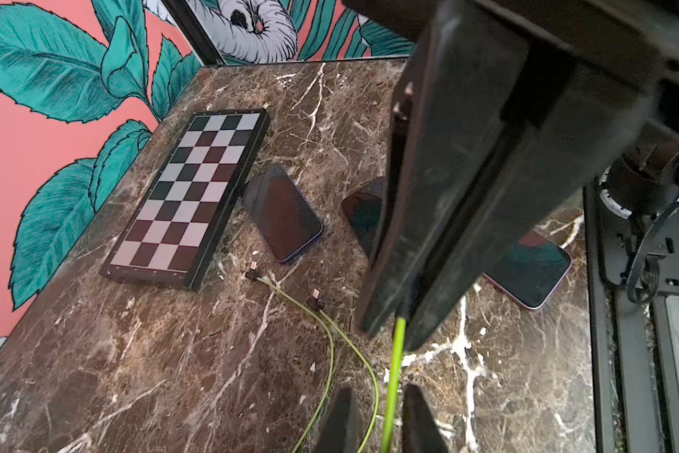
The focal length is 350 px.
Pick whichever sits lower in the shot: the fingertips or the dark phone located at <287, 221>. the fingertips
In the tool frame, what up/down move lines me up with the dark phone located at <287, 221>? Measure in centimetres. down 14.0 cm
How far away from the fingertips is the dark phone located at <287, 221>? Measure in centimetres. ~38.8 cm
